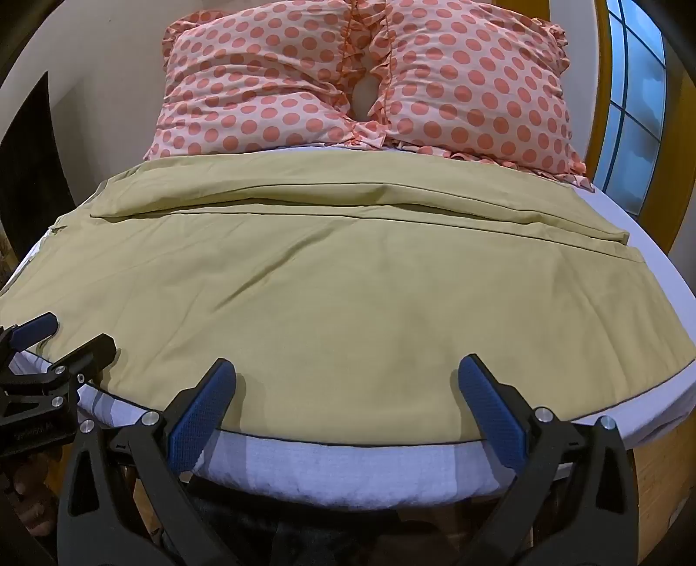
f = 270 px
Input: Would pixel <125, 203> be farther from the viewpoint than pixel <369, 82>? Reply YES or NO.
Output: NO
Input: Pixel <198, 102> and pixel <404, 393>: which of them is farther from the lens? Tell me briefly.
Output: My answer is pixel <198, 102>.
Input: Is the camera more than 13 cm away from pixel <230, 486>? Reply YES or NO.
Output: NO
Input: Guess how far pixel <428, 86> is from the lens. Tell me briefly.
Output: 32.1 cm.
